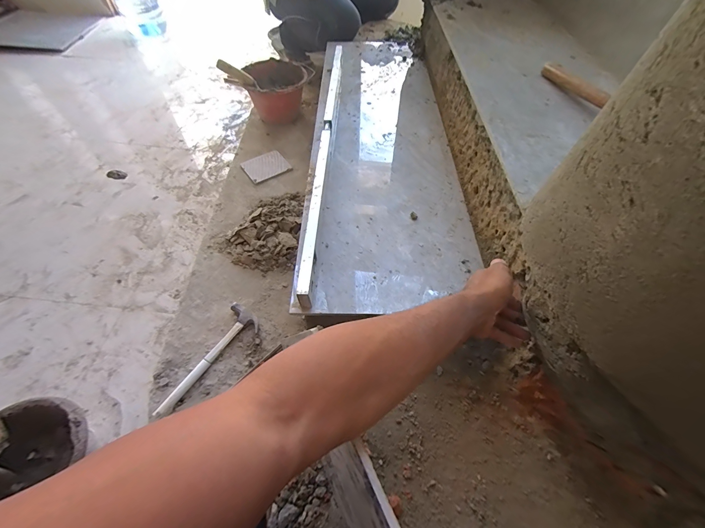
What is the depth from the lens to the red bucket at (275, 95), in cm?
117.6
